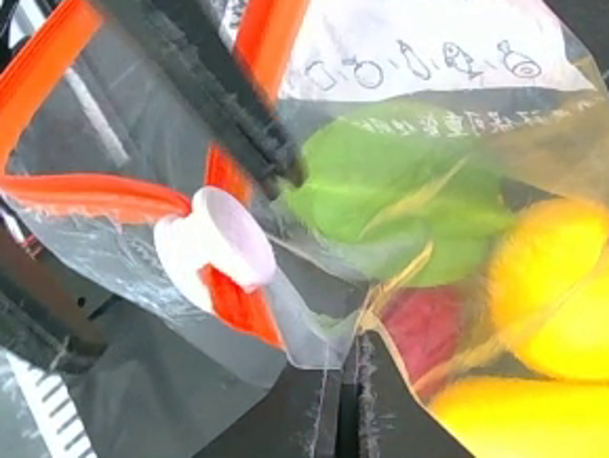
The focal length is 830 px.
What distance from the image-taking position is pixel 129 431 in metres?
0.444

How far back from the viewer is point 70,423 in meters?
0.462

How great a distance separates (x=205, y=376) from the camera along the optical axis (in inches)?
17.04

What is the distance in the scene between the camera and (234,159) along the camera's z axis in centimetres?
10.0

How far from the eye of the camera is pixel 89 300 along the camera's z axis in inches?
18.52

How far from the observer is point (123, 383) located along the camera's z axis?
45.3 cm

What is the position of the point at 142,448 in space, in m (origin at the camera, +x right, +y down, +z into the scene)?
(-0.085, 0.115, 0.437)

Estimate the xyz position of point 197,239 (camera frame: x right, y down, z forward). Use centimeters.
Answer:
(-1.4, 0.1, 11.0)

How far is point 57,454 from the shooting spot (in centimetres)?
46.0

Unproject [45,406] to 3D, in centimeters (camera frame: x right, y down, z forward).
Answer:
(-14.6, 10.0, 47.3)

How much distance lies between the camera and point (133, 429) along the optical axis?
443 mm

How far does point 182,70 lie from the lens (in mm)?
93
